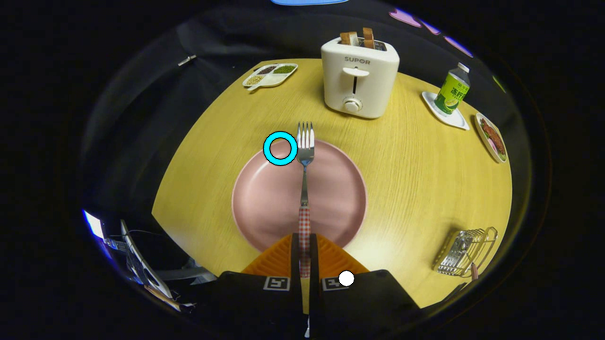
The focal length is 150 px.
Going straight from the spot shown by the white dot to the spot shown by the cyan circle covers 23.3 cm.
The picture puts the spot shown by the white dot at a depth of 6.3 cm.
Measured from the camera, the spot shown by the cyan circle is 25.4 cm away.
